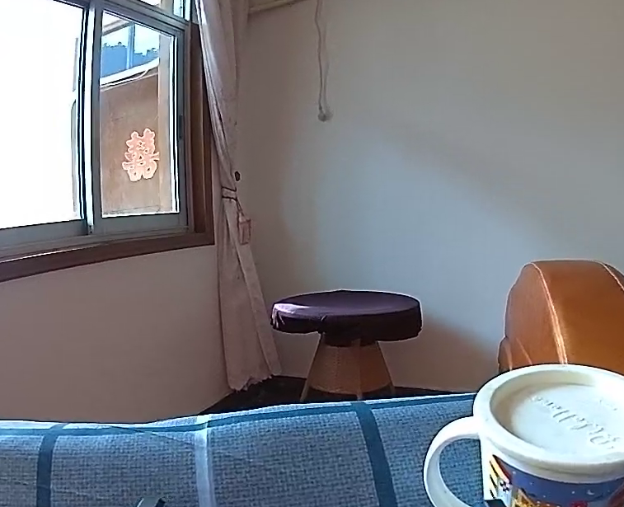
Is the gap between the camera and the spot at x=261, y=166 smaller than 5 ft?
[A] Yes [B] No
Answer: B
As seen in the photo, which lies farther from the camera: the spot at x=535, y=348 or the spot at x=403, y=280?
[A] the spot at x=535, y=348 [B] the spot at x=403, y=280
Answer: B
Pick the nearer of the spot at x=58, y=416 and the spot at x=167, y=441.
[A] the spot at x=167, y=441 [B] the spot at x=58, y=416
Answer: A
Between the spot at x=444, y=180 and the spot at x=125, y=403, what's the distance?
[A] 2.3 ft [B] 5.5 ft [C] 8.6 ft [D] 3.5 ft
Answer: B
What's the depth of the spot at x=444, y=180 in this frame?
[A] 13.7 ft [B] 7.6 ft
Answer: B
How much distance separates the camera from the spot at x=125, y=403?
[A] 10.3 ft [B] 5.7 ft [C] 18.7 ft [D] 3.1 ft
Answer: B
